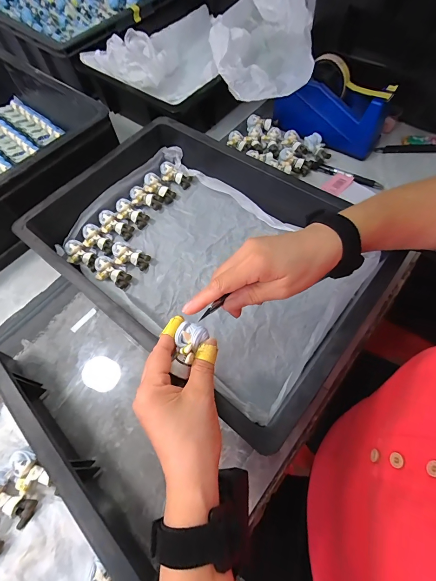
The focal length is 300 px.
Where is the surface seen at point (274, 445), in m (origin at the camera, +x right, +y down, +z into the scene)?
(0.052, 0.142, 0.270)

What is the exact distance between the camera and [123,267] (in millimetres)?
476

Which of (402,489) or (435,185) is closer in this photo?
(402,489)

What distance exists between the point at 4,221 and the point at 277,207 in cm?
43.3

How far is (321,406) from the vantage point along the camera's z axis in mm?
375

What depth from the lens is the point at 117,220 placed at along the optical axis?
1.662 ft

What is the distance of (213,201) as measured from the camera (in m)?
0.538

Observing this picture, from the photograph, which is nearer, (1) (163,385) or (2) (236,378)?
(1) (163,385)

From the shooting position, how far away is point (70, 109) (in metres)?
0.553

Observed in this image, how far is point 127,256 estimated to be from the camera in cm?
47.0

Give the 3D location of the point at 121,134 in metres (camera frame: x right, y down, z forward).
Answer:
(-0.219, -0.353, 0.666)

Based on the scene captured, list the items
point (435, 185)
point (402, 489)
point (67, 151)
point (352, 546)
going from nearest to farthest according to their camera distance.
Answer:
point (402, 489)
point (352, 546)
point (435, 185)
point (67, 151)

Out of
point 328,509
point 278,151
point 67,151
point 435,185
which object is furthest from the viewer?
point 278,151

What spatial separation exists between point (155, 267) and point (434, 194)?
369mm

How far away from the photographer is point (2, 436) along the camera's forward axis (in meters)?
0.344

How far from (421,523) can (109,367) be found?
36.3cm

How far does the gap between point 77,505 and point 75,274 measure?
0.244 meters

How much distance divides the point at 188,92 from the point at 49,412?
0.684 meters

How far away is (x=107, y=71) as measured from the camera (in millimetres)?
614

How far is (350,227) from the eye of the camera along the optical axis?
0.940 ft

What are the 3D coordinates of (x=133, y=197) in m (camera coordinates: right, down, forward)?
(-0.152, -0.168, 0.531)

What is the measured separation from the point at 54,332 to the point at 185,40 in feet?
2.491

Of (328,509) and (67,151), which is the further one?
(67,151)
